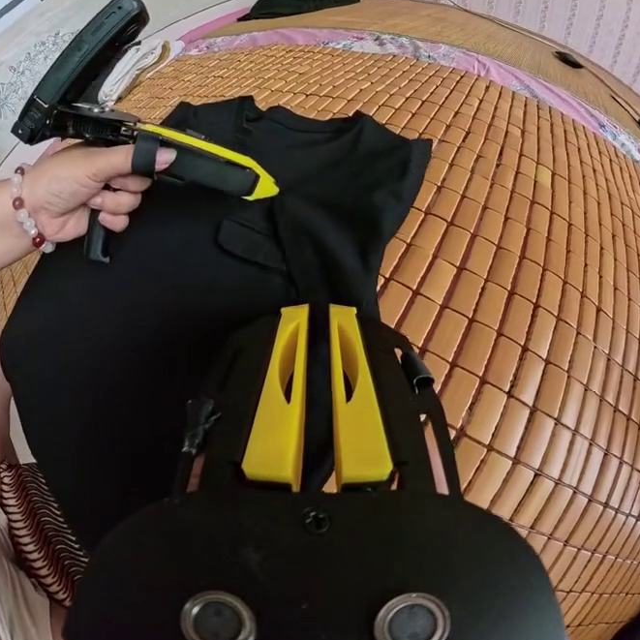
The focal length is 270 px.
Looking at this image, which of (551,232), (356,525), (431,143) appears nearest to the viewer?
(356,525)

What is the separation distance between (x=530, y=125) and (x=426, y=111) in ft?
0.576

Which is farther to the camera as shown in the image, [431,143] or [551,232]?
[431,143]

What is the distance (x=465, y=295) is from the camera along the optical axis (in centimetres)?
20.5

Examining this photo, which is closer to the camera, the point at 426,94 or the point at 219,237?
the point at 219,237

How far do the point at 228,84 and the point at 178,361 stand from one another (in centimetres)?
54.1

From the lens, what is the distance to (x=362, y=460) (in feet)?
0.201

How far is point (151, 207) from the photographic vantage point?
27.7 cm

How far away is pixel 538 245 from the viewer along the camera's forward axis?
20.7 centimetres

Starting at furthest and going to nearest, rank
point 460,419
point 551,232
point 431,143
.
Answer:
point 431,143 > point 551,232 > point 460,419

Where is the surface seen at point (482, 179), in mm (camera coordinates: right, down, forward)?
(179, -151, 242)

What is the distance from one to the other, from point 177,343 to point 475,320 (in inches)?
9.79

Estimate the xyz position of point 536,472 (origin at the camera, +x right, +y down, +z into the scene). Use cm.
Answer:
(16.2, 11.5, 14.6)

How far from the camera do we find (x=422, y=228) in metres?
0.234

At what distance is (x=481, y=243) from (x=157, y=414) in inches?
12.67

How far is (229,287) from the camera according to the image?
0.230 m

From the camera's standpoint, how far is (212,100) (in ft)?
1.245

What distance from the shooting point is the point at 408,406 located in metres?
0.074

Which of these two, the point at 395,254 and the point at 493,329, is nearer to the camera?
the point at 493,329

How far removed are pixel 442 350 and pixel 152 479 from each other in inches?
10.00

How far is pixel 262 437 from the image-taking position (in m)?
0.066

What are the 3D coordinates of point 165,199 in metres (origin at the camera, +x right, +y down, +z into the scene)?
(-0.187, -0.143, 0.277)

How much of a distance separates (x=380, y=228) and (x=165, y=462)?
267 millimetres
